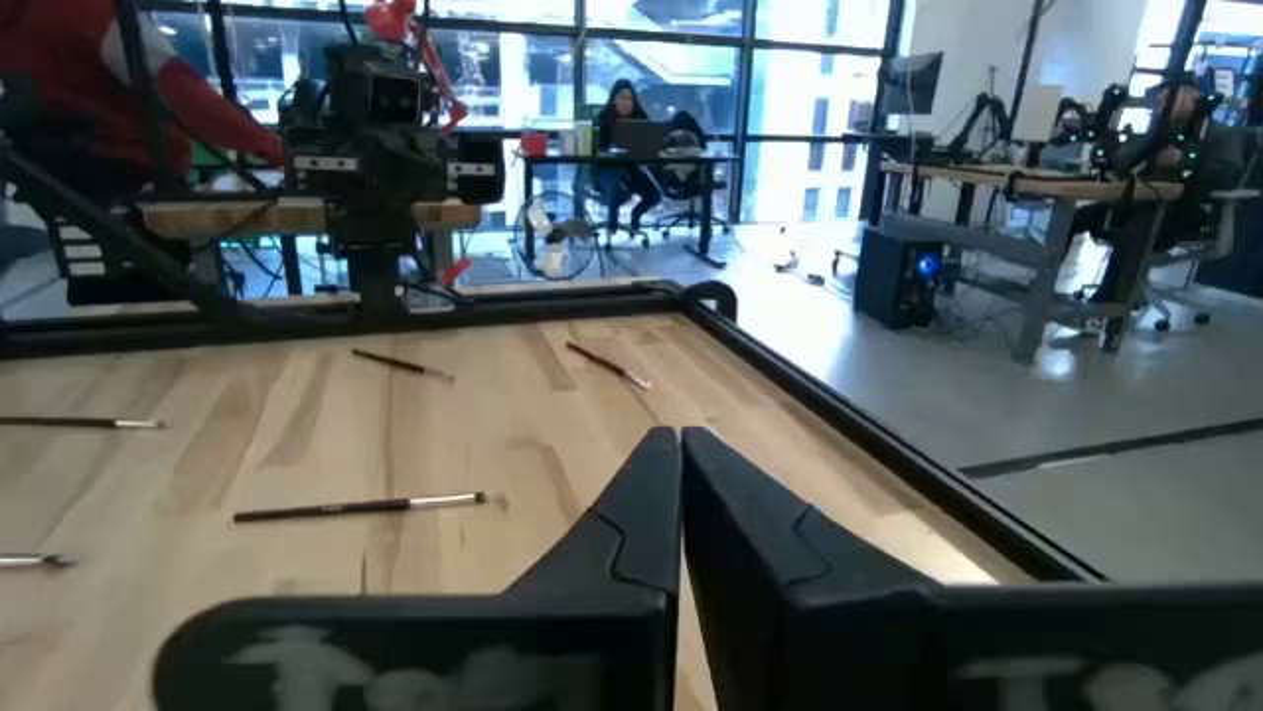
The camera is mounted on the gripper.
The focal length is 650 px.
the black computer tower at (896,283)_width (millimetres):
403
